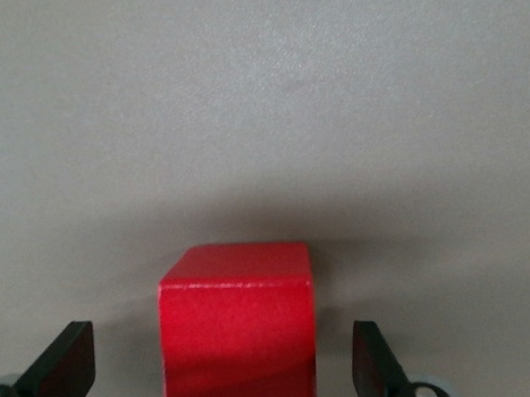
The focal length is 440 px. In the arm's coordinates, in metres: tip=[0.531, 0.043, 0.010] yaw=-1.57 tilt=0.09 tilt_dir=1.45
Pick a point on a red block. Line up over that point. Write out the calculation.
Red block: pixel (238, 348)
Going straight down, the gripper lands at: (224, 332)
Error right in the picture ≈ 0.011 m
Error up in the picture ≈ 0.014 m (measured in the arm's xy plane; from this camera angle, the point appears below the landing spot)
Picture right, in the arm's axes = (cos(yaw), sin(yaw)) = (cos(-1.57), sin(-1.57)) = (0.001, -1.000)
Picture up, in the arm's axes = (-sin(yaw), cos(yaw)) = (1.000, 0.001)
Move = error right × picture right + error up × picture up = 0.011 × (0.001, -1.000) + 0.014 × (1.000, 0.001) = (0.014, -0.011) m
Goal = tip + move = (0.531, 0.043) + (0.014, -0.011) = (0.545, 0.032) m
Length of the move = √(0.014² + (-0.011)²) = 0.018 m
Lined up to begin with (within 0.02 m)? 0.018 < 0.02, so yes
